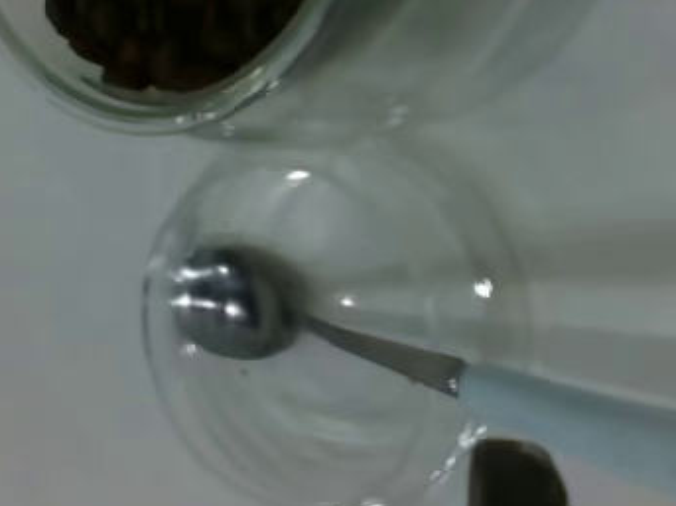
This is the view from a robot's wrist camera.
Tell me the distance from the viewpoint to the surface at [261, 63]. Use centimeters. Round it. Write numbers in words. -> Seventeen centimetres.
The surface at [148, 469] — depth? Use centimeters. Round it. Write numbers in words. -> Thirty-one centimetres.
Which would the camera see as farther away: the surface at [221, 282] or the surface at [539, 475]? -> The surface at [221, 282].
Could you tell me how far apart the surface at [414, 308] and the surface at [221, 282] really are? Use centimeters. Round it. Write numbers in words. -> Five centimetres.
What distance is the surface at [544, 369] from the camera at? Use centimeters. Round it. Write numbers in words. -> Twenty-four centimetres.
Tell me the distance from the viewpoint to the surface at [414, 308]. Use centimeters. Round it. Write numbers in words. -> Twenty-six centimetres.
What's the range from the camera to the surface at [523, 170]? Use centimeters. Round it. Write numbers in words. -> Twenty-four centimetres.
